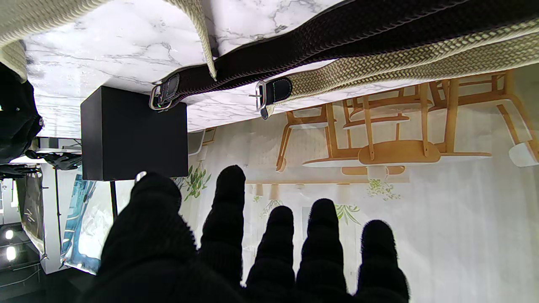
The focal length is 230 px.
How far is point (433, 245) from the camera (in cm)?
51.4
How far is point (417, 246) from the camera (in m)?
0.527
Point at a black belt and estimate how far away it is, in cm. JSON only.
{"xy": [364, 27], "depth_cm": 17.5}
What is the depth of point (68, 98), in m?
0.400
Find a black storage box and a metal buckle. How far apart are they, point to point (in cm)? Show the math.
Black storage box: pixel (133, 136), depth ~ 37.8 cm
Metal buckle: pixel (261, 95), depth ~ 35.7 cm
Offset in the image plane ~ 21.9 cm
Depth offset = 37.8 - 35.7 = 2.1 cm
Total distance = sqrt(offset in the image plane**2 + depth offset**2) = sqrt(21.9**2 + 2.1**2) = 22.0 cm
